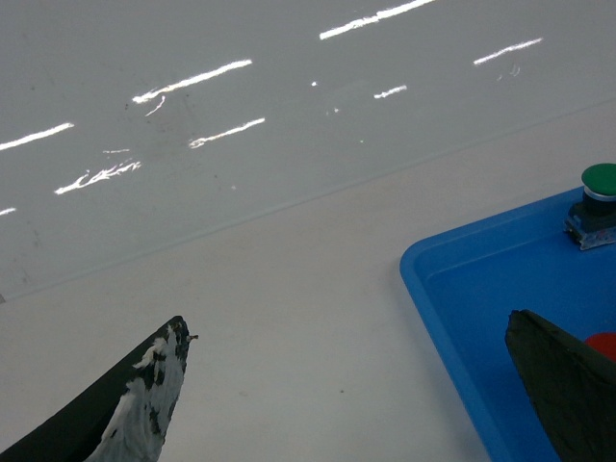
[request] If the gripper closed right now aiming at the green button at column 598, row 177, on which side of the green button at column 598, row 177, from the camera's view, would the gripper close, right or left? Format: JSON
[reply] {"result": "left"}
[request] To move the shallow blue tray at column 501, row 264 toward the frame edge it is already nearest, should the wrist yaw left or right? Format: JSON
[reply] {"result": "left"}
